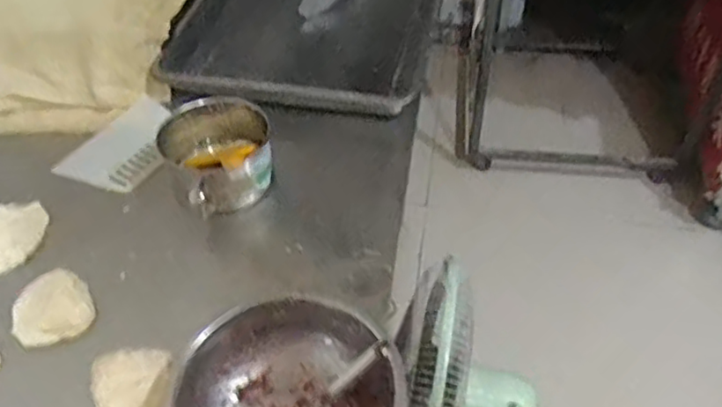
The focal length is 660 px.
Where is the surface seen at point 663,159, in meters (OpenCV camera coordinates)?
(0.760, -0.112, 1.655)

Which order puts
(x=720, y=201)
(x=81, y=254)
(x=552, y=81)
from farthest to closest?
(x=552, y=81) → (x=720, y=201) → (x=81, y=254)

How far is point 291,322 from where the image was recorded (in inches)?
25.68

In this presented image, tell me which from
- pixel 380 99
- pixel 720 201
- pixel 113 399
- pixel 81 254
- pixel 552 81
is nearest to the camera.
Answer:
pixel 113 399

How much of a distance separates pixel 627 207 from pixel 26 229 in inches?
56.12

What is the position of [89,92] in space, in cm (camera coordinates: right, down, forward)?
(-37.9, -15.5, 91.9)

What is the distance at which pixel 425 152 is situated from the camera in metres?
1.809

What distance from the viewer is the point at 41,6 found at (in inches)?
34.54

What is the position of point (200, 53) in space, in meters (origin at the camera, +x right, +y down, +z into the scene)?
(-0.251, -0.234, 1.027)

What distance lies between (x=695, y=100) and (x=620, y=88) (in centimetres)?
31.3

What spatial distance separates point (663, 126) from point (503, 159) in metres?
0.398

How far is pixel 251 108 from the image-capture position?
0.807m

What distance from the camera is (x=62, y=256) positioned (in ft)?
2.560

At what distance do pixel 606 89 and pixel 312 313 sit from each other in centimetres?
143.0

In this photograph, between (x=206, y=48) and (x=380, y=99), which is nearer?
(x=380, y=99)

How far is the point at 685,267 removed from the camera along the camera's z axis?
1.667m

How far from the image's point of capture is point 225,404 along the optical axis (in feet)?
2.050

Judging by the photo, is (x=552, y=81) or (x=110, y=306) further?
(x=552, y=81)

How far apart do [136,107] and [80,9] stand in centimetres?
14.7

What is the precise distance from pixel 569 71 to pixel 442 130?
386 millimetres

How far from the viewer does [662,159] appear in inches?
64.95

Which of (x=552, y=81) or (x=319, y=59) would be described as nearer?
(x=319, y=59)

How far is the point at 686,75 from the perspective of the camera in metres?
1.501
